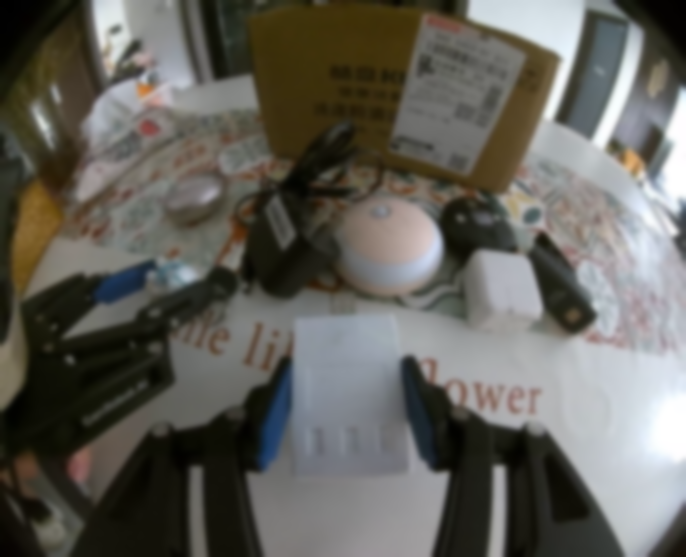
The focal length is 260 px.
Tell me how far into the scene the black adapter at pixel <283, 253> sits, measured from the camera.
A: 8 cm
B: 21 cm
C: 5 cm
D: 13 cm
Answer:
D: 13 cm
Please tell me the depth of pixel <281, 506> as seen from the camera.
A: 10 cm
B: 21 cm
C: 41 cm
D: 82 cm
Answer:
A: 10 cm
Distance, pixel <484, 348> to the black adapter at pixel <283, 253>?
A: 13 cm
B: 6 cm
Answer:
A: 13 cm
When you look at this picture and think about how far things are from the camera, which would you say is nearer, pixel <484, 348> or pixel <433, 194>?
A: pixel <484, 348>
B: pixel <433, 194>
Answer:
A: pixel <484, 348>
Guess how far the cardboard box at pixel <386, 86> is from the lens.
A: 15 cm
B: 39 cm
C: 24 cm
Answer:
A: 15 cm
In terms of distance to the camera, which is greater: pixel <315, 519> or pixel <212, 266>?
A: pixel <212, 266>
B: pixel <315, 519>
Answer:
A: pixel <212, 266>
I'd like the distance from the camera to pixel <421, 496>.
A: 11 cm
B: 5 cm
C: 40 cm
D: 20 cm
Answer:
A: 11 cm
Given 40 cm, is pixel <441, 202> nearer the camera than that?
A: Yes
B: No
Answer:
A: Yes
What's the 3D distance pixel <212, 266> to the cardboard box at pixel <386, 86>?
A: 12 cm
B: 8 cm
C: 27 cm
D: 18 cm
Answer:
D: 18 cm
